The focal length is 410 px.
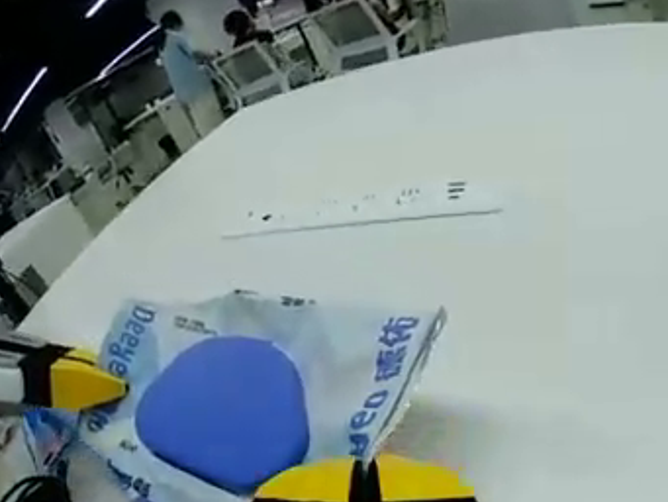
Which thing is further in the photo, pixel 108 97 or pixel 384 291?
pixel 108 97

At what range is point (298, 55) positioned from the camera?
320.9 centimetres

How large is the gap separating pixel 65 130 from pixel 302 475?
20.032 ft

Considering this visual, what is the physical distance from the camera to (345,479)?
9.2 cm

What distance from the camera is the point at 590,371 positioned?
0.517ft

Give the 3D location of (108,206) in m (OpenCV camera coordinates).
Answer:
(-2.575, -0.525, 4.196)

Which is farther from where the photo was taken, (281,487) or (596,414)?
(596,414)

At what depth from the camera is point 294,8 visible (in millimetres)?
3004

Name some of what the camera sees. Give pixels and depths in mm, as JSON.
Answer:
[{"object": "socket strip", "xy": [363, 210], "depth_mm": 354}]

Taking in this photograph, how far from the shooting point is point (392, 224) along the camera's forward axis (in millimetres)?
323

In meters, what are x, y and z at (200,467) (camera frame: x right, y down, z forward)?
(-0.060, 0.094, 0.157)

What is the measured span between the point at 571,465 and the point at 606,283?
0.107 m

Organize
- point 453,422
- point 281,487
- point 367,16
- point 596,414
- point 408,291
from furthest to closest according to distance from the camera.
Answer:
point 367,16 > point 408,291 > point 453,422 > point 596,414 > point 281,487

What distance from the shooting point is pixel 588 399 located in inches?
5.84

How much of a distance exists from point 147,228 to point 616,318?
621 mm

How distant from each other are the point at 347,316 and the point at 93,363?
0.176 meters

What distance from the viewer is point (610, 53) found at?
445 millimetres

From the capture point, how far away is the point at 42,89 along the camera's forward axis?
4296 millimetres
